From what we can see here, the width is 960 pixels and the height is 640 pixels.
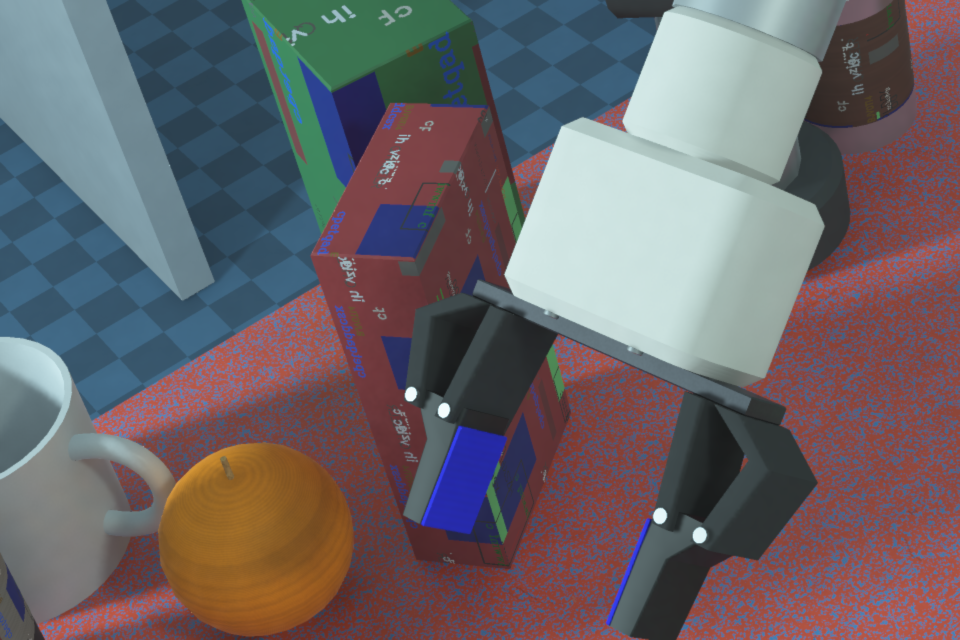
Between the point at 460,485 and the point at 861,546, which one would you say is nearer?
the point at 460,485

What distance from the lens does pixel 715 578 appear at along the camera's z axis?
888mm

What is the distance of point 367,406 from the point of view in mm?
871

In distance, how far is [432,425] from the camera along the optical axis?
75.1 cm

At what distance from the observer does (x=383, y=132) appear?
2.839 ft

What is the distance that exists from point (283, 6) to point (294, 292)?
1.495 m

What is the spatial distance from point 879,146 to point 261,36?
28.0cm

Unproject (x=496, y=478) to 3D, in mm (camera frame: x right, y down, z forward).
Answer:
(6, 60, 893)

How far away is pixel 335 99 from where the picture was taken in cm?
90.7

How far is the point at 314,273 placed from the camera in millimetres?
2456

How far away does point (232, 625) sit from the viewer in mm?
887

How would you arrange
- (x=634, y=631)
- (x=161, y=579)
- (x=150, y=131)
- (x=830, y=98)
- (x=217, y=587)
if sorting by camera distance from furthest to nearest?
(x=150, y=131) > (x=830, y=98) > (x=161, y=579) > (x=217, y=587) > (x=634, y=631)

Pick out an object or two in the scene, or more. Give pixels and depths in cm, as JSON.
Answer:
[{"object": "mug", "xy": [63, 484], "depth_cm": 92.1}]

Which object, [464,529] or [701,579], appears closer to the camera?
[701,579]

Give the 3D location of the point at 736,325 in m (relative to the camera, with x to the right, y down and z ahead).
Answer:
(0.074, 0.002, 0.691)

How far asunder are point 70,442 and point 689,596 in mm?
311

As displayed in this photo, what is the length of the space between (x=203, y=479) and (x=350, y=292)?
108 millimetres

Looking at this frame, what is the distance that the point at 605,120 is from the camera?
110.9 cm
